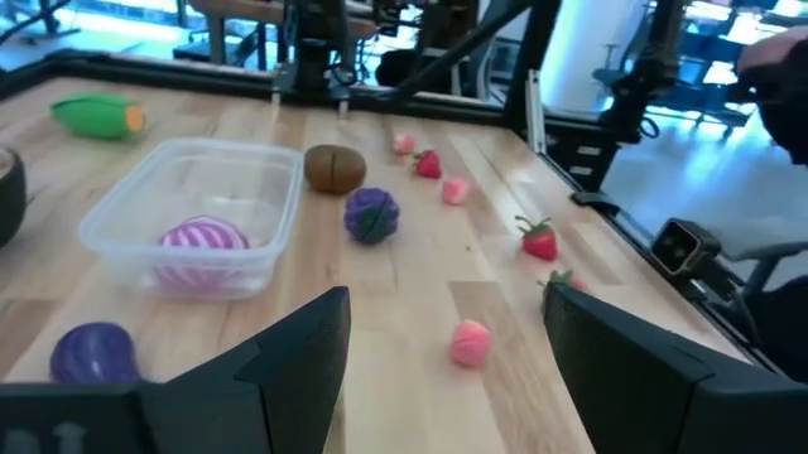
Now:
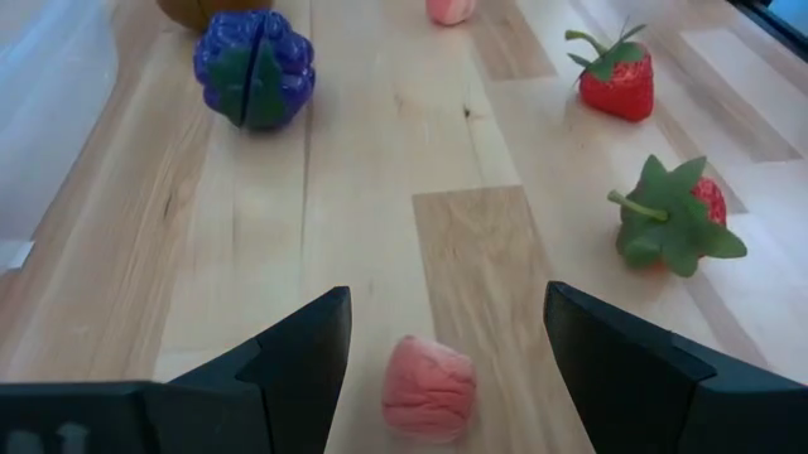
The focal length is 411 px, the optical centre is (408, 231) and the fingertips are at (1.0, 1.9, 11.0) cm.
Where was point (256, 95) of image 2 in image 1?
[376, 226]
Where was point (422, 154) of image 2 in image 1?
[448, 264]
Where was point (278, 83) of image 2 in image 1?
[387, 222]
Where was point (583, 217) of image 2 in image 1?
[527, 298]
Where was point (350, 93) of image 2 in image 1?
[408, 233]
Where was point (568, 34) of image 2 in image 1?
[516, 217]
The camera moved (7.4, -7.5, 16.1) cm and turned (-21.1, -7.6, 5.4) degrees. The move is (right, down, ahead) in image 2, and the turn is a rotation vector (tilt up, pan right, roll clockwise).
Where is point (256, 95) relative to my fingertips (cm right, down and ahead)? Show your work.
In image 1: (376, 226)
Lens distortion: small
Corrected for the turn = (376, 226) rotated by (21.1, 7.6, -5.4) degrees = (423, 67)
Shift in x = 423 - 256 = 167 px
Pixels from centre = 423 - 408 = 15 px
Depth = (focal length × move right - pixels from centre × move ahead) / shift = (411 × 7.4 - 15 × 16.1) / 167 = (3041.4 - 241.5) / 167 = 2799.9 / 167 = 16.8 cm
Right of the camera = (x - centre x) × depth / focal length = (256 - 408) × 16.8 / 411 = -6.2 cm
Down from the camera = (y - centre y) × depth / focal length = (95 - 231) × 16.8 / 411 = -5.6 cm
Offset = (right, down, depth) - fingertips = (-6.2, -5.6, 16.8) - (1.0, 1.9, 11.0) = (-7.2, -7.5, 5.8) cm
Between the fingers? no
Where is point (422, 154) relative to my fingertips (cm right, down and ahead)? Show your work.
In image 1: (448, 264)
Lens distortion: small
Corrected for the turn = (448, 264) rotated by (21.1, 7.6, -5.4) degrees = (503, 101)
Shift in x = 503 - 422 = 81 px
Pixels from centre = 503 - 408 = 95 px
Depth = (focal length × move right - pixels from centre × move ahead) / shift = (411 × 7.4 - 95 × 16.1) / 81 = (3041.4 - 1529.5) / 81 = 1511.9 / 81 = 18.7 cm
Right of the camera = (x - centre x) × depth / focal length = (422 - 408) × 18.7 / 411 = 0.6 cm
Down from the camera = (y - centre y) × depth / focal length = (154 - 231) × 18.7 / 411 = -3.5 cm
Offset = (right, down, depth) - fingertips = (0.6, -3.5, 18.7) - (1.0, 1.9, 11.0) = (-0.4, -5.4, 7.7) cm
Between the fingers? no
